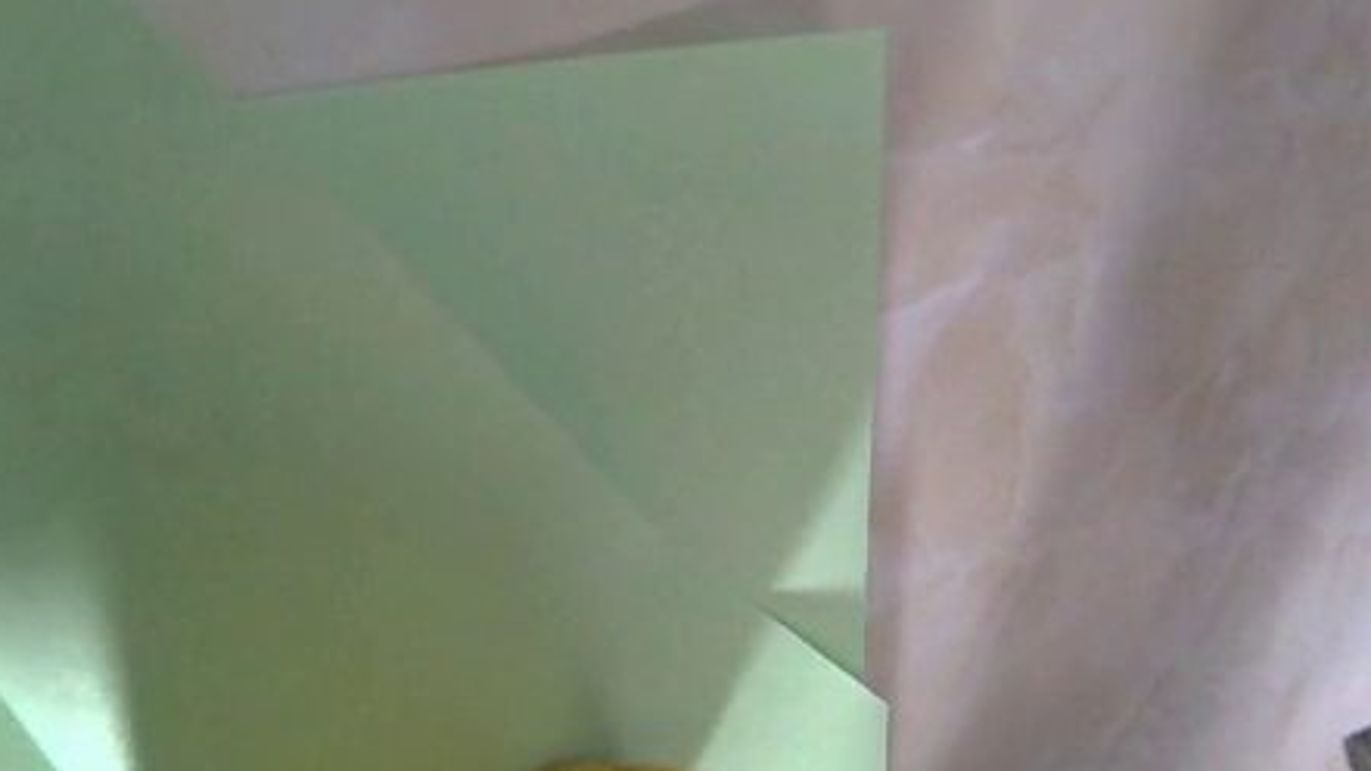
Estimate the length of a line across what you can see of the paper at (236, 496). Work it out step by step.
Physical size ≈ 3.2 cm
Edge pixels: (22, 720), (427, 299)
Apparent size = √((427 - 22)² + (720 - 299)²) = 584 px
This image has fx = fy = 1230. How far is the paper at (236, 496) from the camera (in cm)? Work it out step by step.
Depth = focal length · physical size / apparent size = 1230 · 3.2 / 584 = 6.7 cm
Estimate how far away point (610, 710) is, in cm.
9.3
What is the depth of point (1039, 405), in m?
0.124
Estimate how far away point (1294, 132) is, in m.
0.148
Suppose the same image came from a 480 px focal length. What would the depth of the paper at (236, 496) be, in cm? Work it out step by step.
Depth = focal length · physical size / apparent size = 480 · 3.2 / 584 = 2.6 cm
